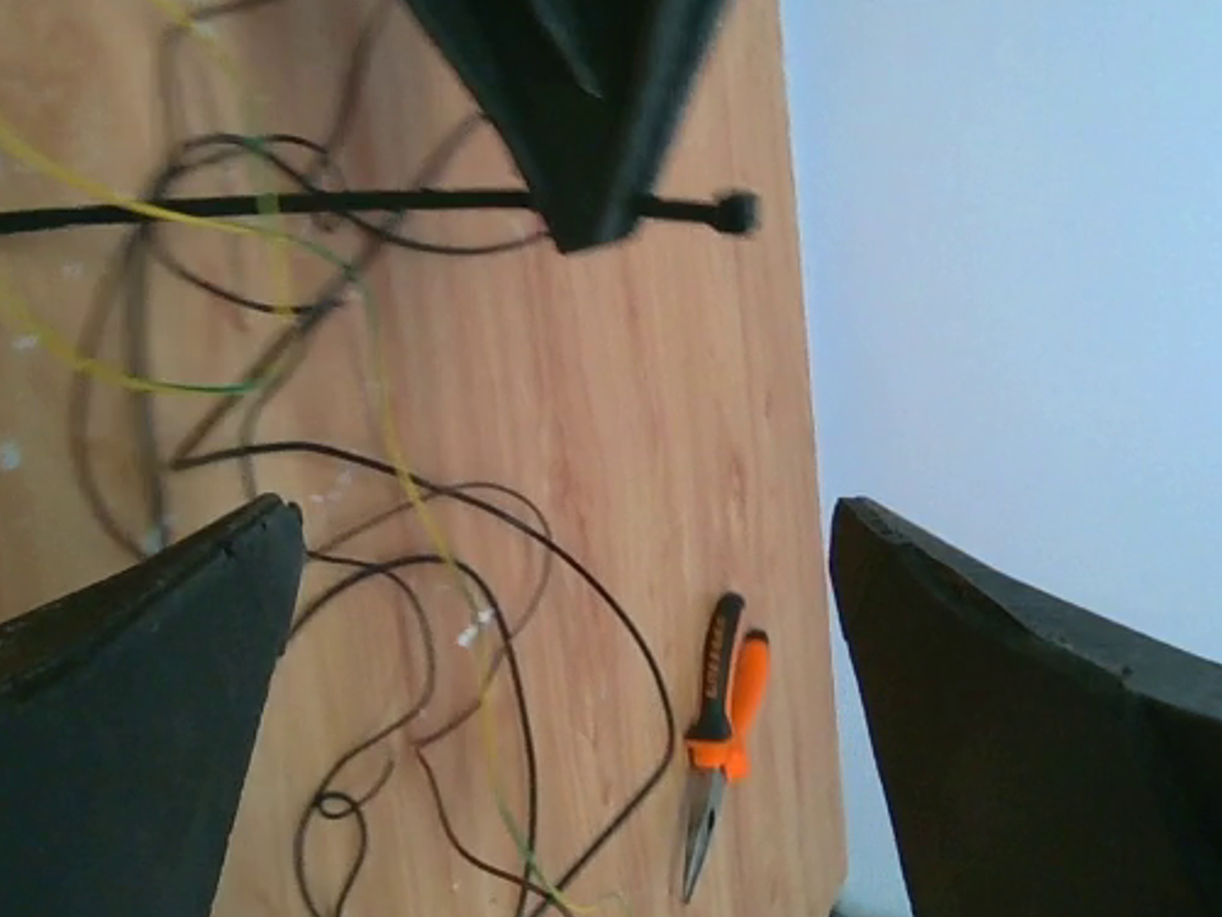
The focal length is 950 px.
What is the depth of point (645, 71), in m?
0.168
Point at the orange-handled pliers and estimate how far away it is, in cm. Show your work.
Location: (735, 667)
Endpoints: (686, 901), (738, 645)
Size in the image = √((738 − 686)² + (901 − 645)²) = 261 px
Actual size ≈ 14.1 cm
Depth = focal length × actual size ÷ size in the image = 950 × 14.1 ÷ 261 = 51.3 cm
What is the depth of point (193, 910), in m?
0.109
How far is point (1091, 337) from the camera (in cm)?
61.9
